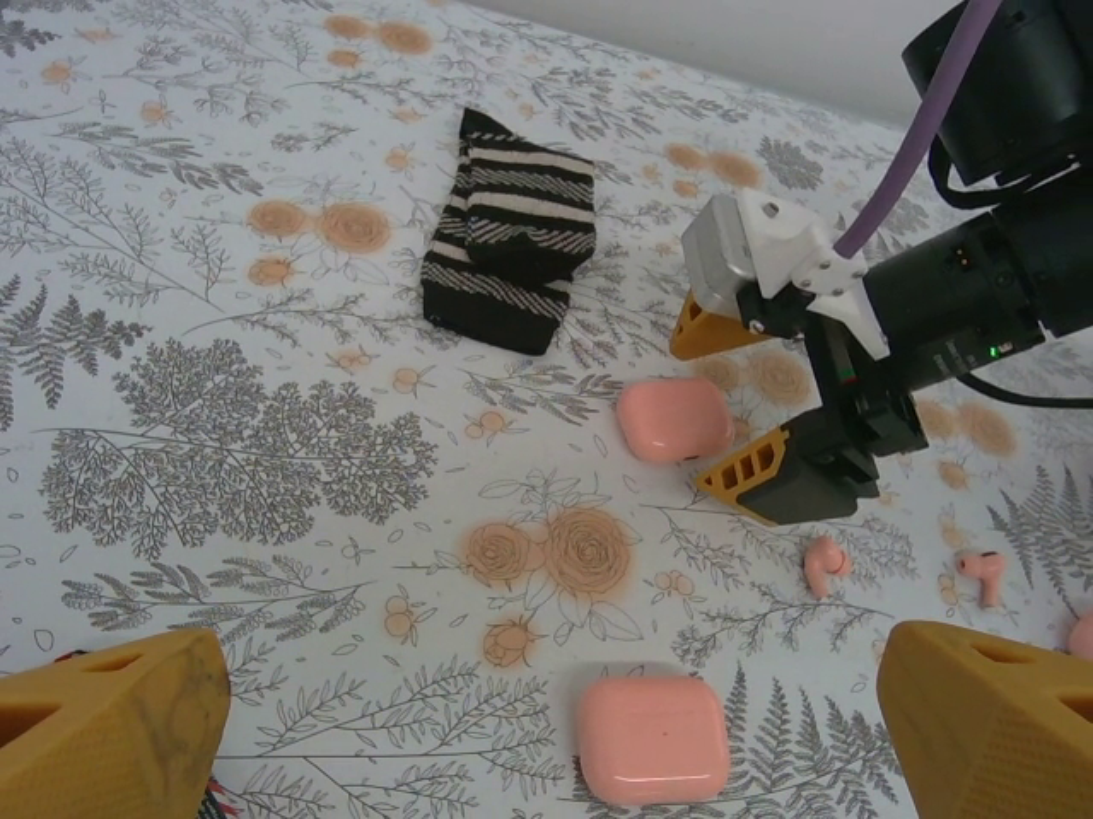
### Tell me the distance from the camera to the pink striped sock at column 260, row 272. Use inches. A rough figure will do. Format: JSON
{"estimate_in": null}

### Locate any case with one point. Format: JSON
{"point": [672, 418]}

